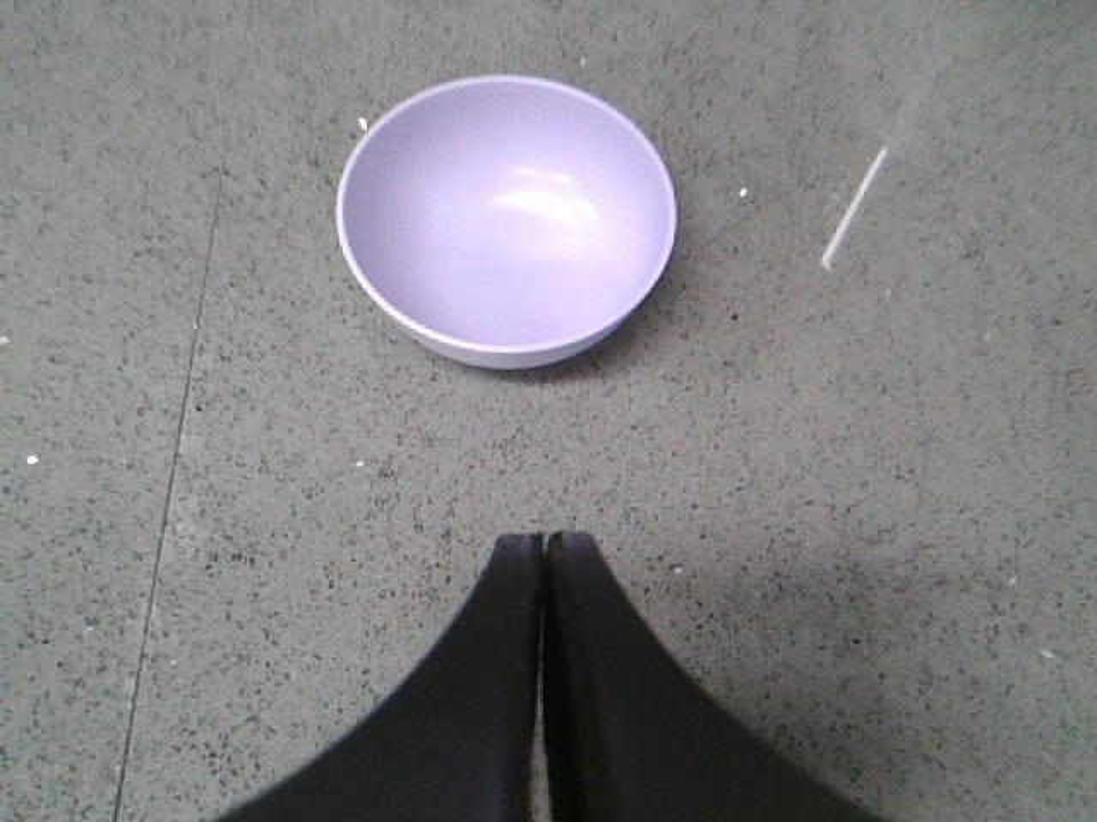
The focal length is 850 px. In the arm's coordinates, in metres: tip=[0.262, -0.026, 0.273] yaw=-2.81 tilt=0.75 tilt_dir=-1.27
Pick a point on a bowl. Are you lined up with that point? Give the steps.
Bowl: at (504, 209)
Going straight down, the gripper lands at: (516, 675)
Gap right in the picture: about -0.010 m
Gap up in the picture: about 0.201 m
Picture right, in the arm's axes = (cos(yaw), sin(yaw)) = (cos(-2.81), sin(-2.81)) = (-0.946, -0.326)
Picture up, in the arm's axes = (-sin(yaw), cos(yaw)) = (0.326, -0.946)
Move = gap right * picture right + gap up * picture up = -0.010 * (-0.946, -0.326) + 0.201 * (0.326, -0.946) = (0.075, -0.187) m
Target = tip + move = (0.262, -0.026) + (0.075, -0.187) = (0.337, -0.213) m
Distance to move = sqrt(0.075^2 + (-0.187)^2) = 0.201 m
Lined up (within 0.02 m)? 0.201 >= 0.02, so no
